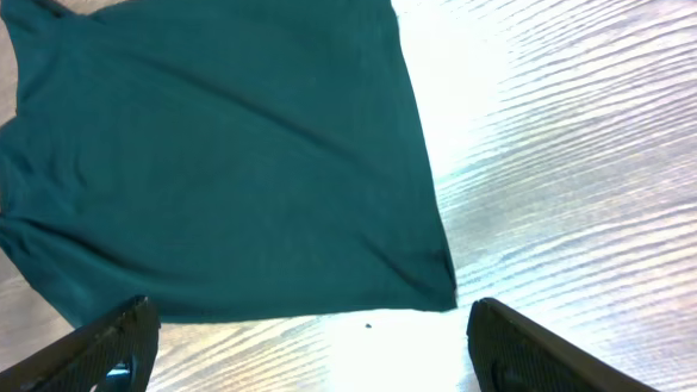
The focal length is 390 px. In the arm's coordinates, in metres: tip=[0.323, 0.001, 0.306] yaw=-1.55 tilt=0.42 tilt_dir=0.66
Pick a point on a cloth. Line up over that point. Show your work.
Cloth: pixel (209, 153)
Going straight down, the gripper lands at: (394, 182)
Offset right in the image ≈ -0.215 m
Offset up in the image ≈ 0.027 m
Image right, in the arm's axes = (cos(yaw), sin(yaw)) = (cos(-1.55), sin(-1.55)) = (0.021, -1.000)
Image up, in the arm's axes = (-sin(yaw), cos(yaw)) = (1.000, 0.021)
Move = offset right × image right + offset up × image up = -0.215 × (0.021, -1.000) + 0.027 × (1.000, 0.021) = (0.022, 0.216) m
Target = tip + move = (0.323, 0.001) + (0.022, 0.216) = (0.345, 0.217) m
Length of the move = √(0.022² + 0.216²) = 0.217 m
Already lined up (within 0.02 m)? 0.217 ≥ 0.02, so no
